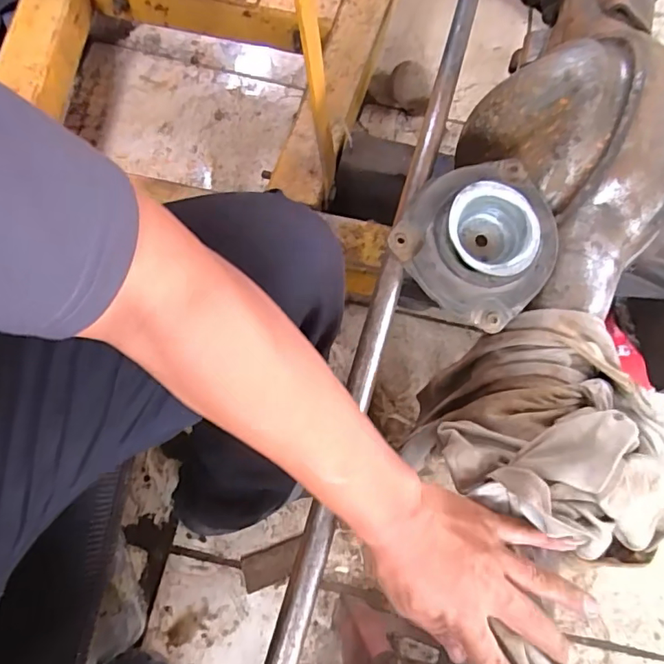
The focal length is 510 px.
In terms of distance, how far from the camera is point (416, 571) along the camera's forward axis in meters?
0.335

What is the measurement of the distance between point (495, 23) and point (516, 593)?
113.0cm

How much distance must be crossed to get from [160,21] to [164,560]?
79.2 centimetres

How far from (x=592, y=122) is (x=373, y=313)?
0.238 m

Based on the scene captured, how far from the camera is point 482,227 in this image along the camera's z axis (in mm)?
448

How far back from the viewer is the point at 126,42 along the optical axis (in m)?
0.894

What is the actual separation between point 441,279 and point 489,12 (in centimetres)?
94.8

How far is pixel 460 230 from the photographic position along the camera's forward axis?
17.50 inches

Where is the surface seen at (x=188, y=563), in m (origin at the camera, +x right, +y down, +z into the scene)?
(-0.185, 0.298, 0.664)

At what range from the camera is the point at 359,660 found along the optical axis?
57.0 cm

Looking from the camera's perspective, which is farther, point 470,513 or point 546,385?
point 546,385

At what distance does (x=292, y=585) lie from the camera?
35.7cm

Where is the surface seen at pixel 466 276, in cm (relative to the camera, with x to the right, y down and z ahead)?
(10.9, -4.5, 41.9)

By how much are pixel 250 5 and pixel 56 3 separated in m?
0.263

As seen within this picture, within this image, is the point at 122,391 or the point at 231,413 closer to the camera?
the point at 231,413

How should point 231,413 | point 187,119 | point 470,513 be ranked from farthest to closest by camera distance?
1. point 187,119
2. point 470,513
3. point 231,413

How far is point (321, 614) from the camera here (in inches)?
25.79

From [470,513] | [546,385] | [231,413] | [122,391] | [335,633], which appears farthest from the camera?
[335,633]

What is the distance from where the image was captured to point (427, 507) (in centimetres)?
34.3

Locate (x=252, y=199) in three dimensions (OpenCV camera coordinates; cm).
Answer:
(-5.4, -9.0, 35.2)

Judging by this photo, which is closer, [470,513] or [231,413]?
[231,413]

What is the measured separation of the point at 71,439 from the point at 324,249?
0.204 metres

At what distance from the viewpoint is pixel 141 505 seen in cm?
67.7
